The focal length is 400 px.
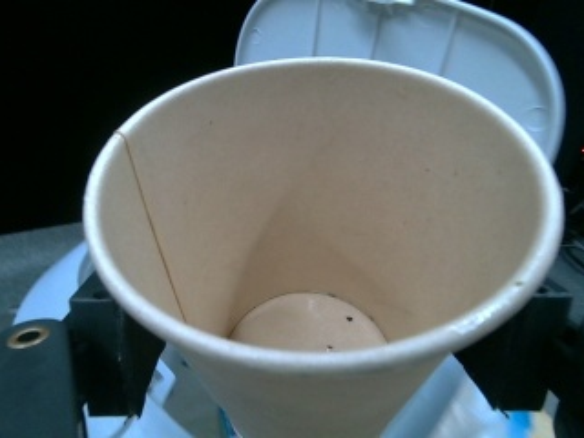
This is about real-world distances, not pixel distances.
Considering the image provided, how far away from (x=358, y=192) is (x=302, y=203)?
0.065 ft

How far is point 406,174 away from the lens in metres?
0.097

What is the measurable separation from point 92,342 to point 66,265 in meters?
0.149

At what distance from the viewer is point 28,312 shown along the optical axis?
170 millimetres

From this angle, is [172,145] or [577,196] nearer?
[172,145]

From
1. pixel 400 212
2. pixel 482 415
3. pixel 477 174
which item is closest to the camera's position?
pixel 477 174

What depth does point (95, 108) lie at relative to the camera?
3.754ft

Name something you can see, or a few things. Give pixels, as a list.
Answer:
- cup (322, 247)

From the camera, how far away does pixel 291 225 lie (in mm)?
132

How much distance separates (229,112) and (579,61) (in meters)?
1.531

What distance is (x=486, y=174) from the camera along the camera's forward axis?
78mm

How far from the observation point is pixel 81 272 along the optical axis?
19.0cm

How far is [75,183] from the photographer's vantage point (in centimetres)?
124.9

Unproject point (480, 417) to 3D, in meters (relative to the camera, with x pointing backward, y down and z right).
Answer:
(-0.171, 0.083, 0.079)

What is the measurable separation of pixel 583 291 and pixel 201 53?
5.237ft

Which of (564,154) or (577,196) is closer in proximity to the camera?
(564,154)

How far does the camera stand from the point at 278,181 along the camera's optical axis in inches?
4.55

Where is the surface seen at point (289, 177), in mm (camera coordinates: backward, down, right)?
(-115, -12, -1)
